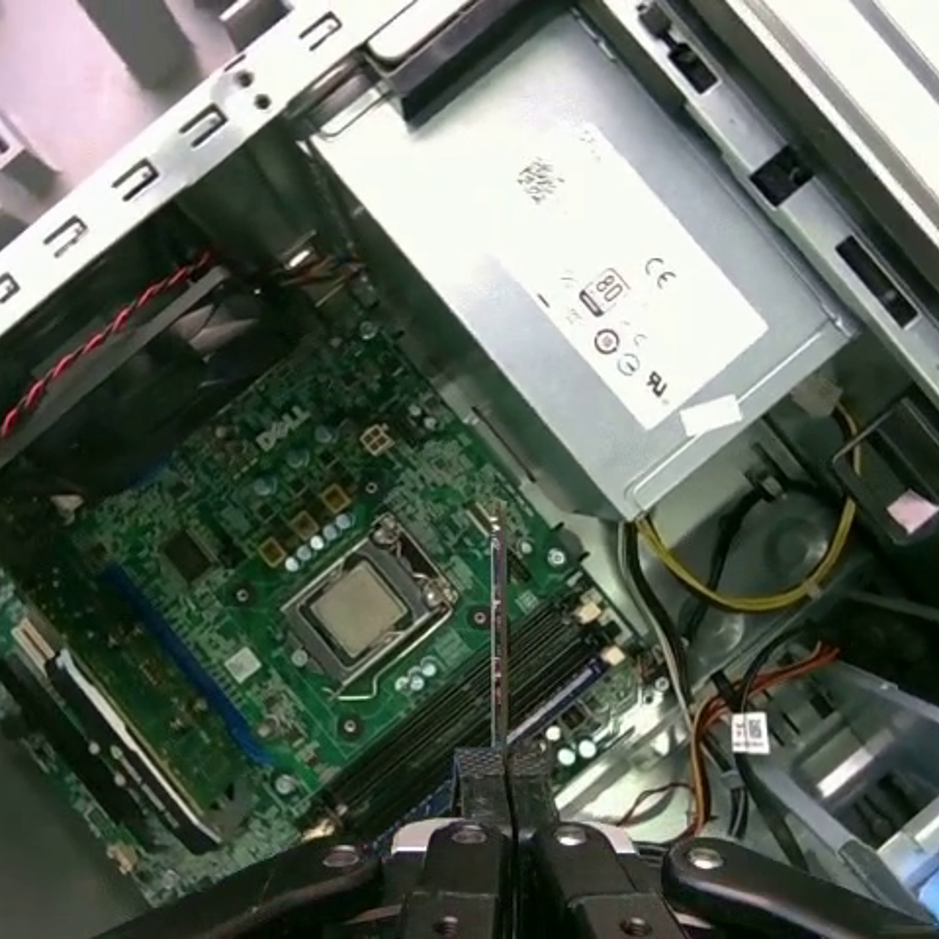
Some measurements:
max dimension of the white label at (583, 233): 8.2 centimeters
farther from lens, the green motherboard or the white label at (583, 233): The green motherboard
object width the white label at (583, 233): 4.2 centimeters
